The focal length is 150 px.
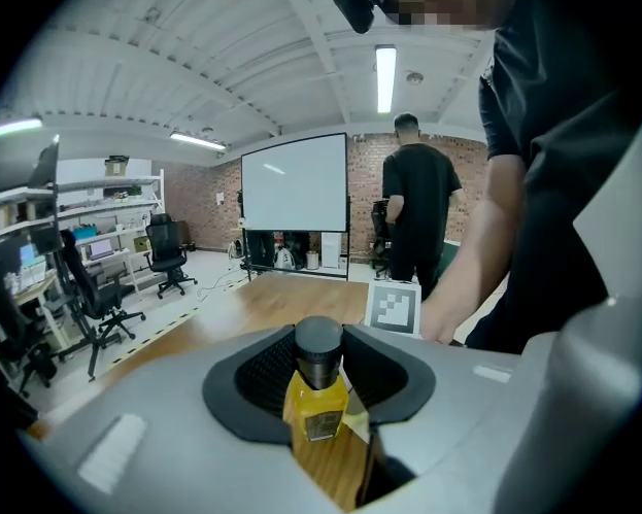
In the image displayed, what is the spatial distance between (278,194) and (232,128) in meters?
2.80

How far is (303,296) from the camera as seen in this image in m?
0.52

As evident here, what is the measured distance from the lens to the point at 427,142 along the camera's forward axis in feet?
6.86

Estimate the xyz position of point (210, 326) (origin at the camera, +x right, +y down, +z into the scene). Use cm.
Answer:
(-29.4, 18.8, 34.7)

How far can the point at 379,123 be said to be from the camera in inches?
86.67

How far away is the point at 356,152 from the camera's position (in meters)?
2.53

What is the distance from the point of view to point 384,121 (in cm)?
219.9

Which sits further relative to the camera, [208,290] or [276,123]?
[276,123]

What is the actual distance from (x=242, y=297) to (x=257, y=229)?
50.93 inches

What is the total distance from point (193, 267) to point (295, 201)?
9.564 ft

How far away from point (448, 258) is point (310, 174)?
91.70 inches

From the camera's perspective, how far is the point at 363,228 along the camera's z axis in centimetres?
286.5

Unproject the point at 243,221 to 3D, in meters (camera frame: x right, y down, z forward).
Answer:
(-0.848, -0.382, 1.574)

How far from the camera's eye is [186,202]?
4.01m

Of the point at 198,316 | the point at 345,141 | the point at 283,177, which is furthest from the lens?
the point at 283,177

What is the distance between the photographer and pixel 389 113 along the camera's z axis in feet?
6.96

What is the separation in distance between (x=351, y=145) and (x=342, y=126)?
1.454 feet

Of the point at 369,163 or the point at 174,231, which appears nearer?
the point at 174,231

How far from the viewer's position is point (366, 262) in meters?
2.96

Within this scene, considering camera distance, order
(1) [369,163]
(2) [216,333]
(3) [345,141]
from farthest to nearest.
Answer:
(1) [369,163], (3) [345,141], (2) [216,333]

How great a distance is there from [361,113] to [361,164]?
104.9 centimetres

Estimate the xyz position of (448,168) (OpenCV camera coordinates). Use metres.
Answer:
(0.775, -0.528, 0.703)

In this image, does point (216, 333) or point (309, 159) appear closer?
point (216, 333)
